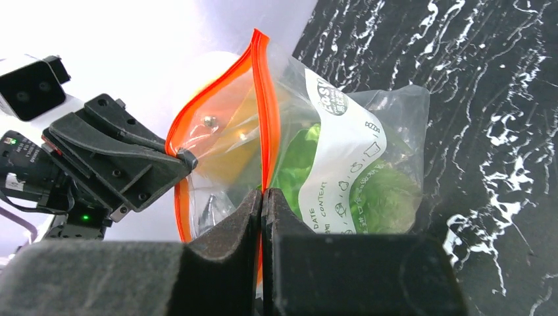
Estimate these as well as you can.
Seen from the camera, which is farther off, the surface at <44, 157> or the surface at <106, 91>?
Answer: The surface at <106, 91>.
Has the surface at <316, 41> got more than 110 centimetres of space between it and the camera? Answer yes or no.
Answer: No.
depth from camera for the surface at <50, 197>
Answer: 30.4 centimetres.
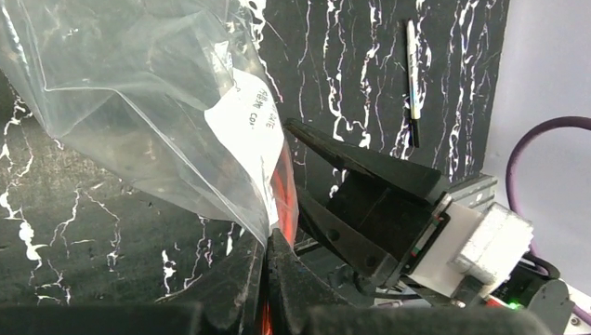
Seen from the camera, which is farther off, the surface at <505, 149> or the surface at <374, 222>?
Answer: The surface at <505, 149>.
Has the surface at <554, 202> got more than 44 centimetres of space between it and the camera? Answer yes or no.
Answer: Yes.
depth from camera for the surface at <425, 13>
Answer: 50.3 centimetres.
